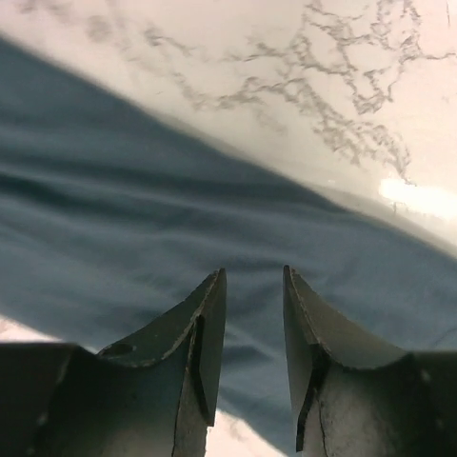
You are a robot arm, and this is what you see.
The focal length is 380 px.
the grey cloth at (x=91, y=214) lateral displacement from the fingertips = left: 106 mm
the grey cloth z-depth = 244 mm
